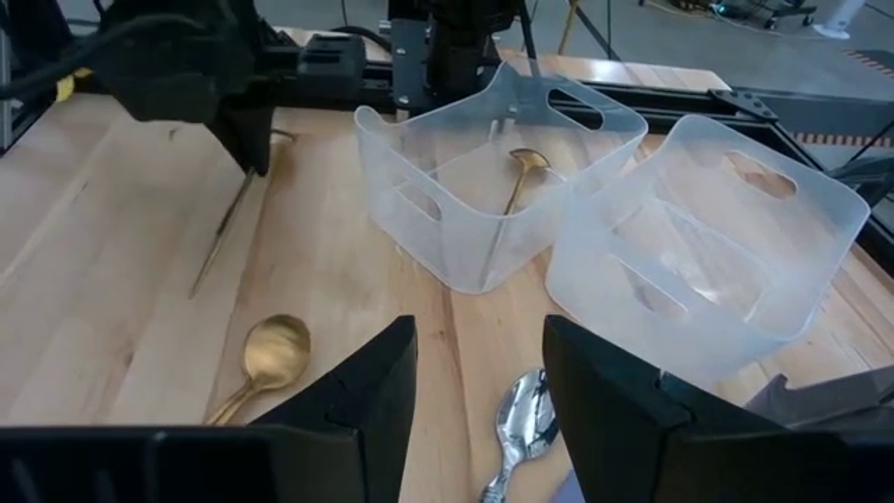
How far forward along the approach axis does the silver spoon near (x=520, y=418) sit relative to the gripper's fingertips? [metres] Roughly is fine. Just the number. 0.10
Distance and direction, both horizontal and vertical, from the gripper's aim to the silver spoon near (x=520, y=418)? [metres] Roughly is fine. right 0.03; down 0.11
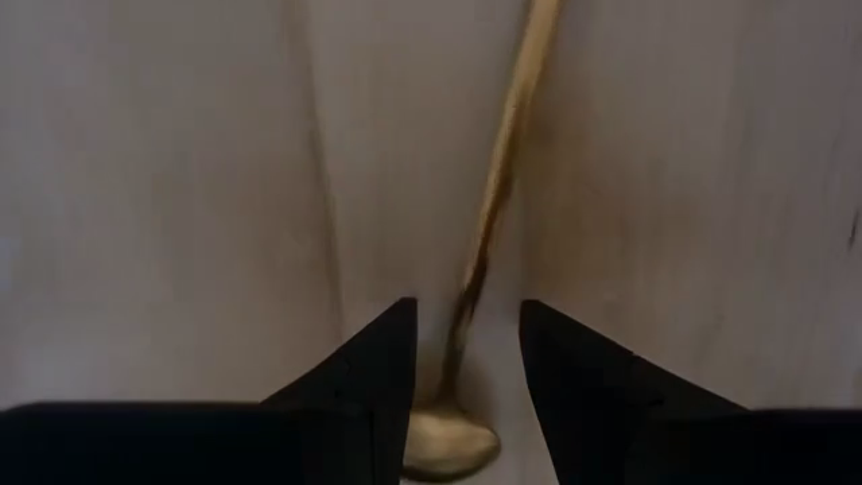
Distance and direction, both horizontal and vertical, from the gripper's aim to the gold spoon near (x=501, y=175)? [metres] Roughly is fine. right 0.01; up 0.04
